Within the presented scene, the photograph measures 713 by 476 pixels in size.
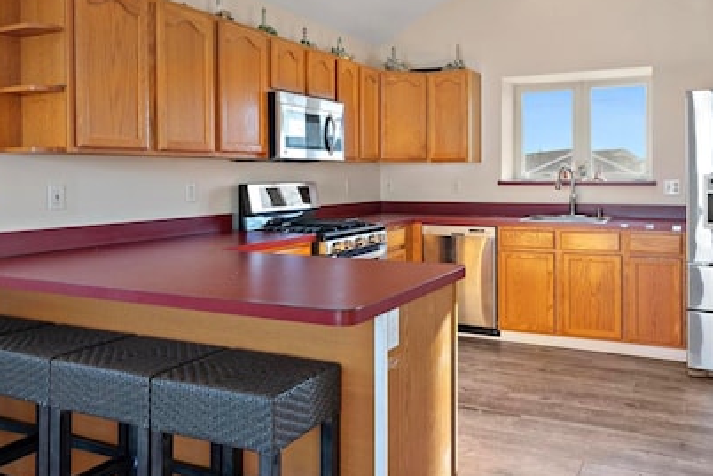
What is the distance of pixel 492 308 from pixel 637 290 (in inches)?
40.3

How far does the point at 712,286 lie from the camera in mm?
3635

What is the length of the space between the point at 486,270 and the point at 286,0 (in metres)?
2.35

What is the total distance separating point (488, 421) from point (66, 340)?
1.96 m

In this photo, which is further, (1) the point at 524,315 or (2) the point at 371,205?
(2) the point at 371,205

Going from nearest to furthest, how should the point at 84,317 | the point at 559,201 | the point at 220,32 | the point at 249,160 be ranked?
the point at 84,317
the point at 220,32
the point at 249,160
the point at 559,201

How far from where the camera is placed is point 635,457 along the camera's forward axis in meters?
2.69

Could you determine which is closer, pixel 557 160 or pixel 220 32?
pixel 220 32

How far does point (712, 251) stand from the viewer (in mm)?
3610

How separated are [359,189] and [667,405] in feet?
9.41

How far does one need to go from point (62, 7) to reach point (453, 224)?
300 cm

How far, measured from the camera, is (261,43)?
11.7 ft

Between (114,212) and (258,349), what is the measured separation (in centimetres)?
155

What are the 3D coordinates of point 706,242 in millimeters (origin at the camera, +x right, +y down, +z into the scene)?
(2113, 29, 3615)

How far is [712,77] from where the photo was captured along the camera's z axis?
4089 millimetres

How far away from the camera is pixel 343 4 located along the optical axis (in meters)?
4.39

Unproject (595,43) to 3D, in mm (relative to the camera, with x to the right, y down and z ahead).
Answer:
(1802, -1464, 4470)

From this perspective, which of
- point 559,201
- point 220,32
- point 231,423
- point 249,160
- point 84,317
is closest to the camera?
point 231,423

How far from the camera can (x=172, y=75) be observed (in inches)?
118

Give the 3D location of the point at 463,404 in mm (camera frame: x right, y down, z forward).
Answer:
(575, 872, 3357)

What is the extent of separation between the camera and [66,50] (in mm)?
2502

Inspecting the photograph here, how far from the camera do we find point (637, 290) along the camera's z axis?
4.03 metres

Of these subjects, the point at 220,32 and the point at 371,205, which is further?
the point at 371,205
